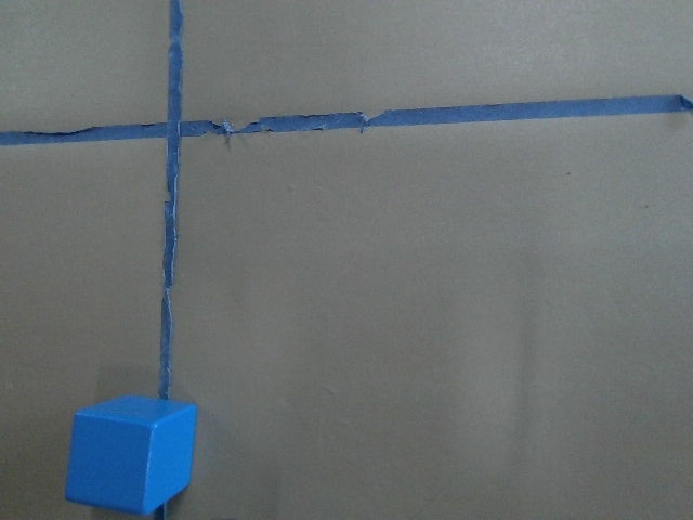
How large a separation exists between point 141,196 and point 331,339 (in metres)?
0.16

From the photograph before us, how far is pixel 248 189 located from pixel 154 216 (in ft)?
0.22

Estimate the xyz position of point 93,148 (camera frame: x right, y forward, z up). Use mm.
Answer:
(-173, 340, 74)

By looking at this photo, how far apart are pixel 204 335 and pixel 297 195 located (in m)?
0.11

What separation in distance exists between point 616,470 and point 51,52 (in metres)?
0.45

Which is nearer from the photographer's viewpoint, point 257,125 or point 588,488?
point 588,488

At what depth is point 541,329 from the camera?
28.6 centimetres

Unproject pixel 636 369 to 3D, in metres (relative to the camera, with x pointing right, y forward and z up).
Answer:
(0.160, 0.277, -0.062)

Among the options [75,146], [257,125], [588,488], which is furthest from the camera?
[75,146]

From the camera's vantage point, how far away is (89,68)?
1.132 ft

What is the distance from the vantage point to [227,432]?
31.2 centimetres

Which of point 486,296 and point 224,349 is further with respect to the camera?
point 224,349

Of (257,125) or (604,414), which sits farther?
(257,125)

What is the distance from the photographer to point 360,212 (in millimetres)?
308

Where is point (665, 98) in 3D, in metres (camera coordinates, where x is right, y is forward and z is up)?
(0.180, 0.284, 0.091)

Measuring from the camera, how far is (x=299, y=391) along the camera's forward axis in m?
0.31

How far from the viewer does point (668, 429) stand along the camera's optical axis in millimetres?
272

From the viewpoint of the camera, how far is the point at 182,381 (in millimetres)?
319

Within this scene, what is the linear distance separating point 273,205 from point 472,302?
0.14 m

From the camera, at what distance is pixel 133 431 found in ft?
0.88

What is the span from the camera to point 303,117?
31.8 centimetres

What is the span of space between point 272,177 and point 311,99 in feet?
0.18

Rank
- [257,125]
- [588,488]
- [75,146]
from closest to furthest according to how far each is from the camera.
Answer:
1. [588,488]
2. [257,125]
3. [75,146]
